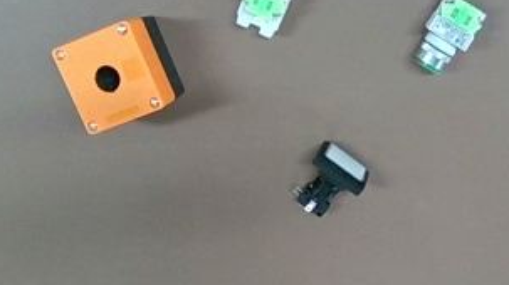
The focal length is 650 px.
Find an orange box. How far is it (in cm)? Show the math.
Position in the image: (120, 76)
Edge pixels: (71, 93), (169, 53)
Size in pixels = √((169 - 71)² + (93 - 53)²) = 106 px
True size ≈ 8.7 cm
Distance = focal length · true size / size in pixels = 650 · 8.7 / 106 = 53.3 cm
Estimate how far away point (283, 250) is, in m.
0.616
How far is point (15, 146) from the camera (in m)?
0.614
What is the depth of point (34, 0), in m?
0.582
